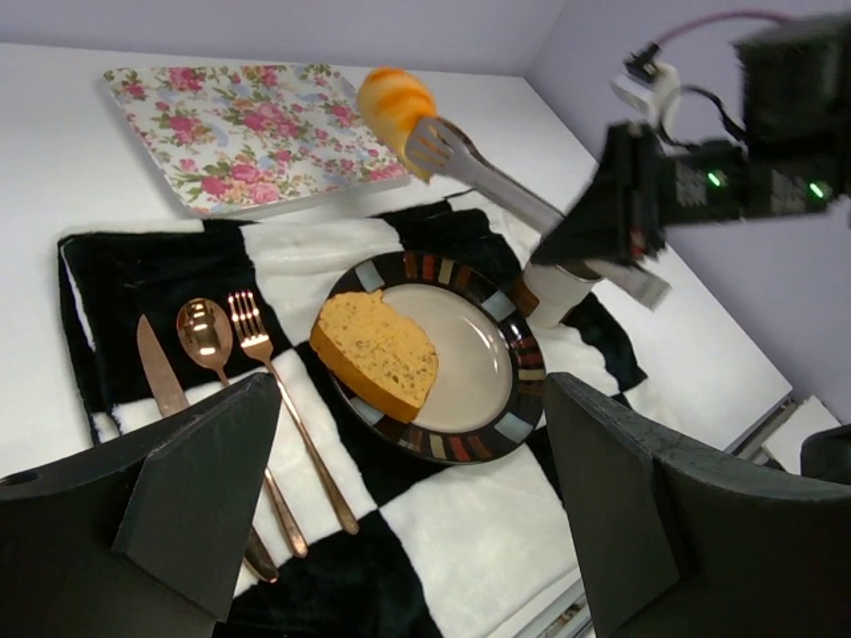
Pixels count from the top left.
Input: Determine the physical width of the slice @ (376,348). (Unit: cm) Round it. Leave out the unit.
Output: 11
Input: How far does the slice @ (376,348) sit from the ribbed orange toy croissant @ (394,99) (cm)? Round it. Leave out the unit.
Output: 24
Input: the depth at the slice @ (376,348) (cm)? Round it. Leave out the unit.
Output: 42
